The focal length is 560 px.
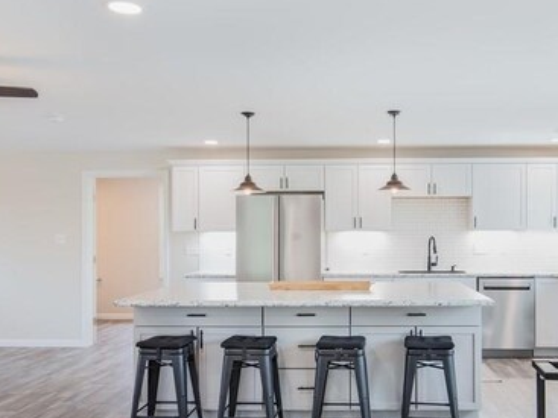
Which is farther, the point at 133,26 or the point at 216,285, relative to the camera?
the point at 216,285

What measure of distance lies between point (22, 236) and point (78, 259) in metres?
0.78

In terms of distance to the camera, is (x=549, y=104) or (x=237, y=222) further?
(x=237, y=222)

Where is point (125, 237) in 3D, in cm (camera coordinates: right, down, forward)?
(-245, 48, 941)

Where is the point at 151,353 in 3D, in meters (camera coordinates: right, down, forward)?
(-0.85, 0.98, 3.85)

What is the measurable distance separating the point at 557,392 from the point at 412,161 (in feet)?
9.93

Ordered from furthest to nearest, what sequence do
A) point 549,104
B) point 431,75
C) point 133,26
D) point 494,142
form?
point 494,142 → point 549,104 → point 431,75 → point 133,26

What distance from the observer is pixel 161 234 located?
735cm

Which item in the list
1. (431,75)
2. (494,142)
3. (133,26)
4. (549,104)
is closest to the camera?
(133,26)

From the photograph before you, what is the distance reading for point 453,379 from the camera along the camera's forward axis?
358cm

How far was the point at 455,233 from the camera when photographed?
6670mm

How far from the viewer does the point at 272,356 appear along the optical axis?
3867 mm

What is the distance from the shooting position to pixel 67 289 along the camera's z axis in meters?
7.31

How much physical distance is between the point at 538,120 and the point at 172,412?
4091mm

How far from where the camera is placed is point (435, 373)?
12.6ft

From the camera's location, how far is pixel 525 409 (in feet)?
13.6

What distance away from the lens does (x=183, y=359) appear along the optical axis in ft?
12.6

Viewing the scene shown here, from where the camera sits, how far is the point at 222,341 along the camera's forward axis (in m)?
4.09

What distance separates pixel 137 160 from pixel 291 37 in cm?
468

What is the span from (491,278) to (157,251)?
545 cm

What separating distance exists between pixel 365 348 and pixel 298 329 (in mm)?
508

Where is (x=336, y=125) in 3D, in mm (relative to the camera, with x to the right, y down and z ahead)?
(580, -823, 5492)

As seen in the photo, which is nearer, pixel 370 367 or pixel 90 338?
pixel 370 367
